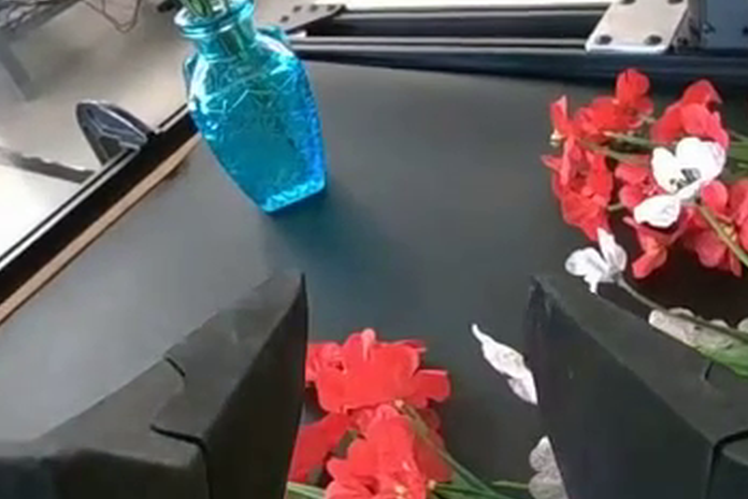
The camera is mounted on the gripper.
(1) What's the move from fingertips to the red flower near column 375, row 431, per gripper axis in cm? Leave out the unit. Positive means left and down and forward.
Solution: (0.6, 10.1, 9.4)
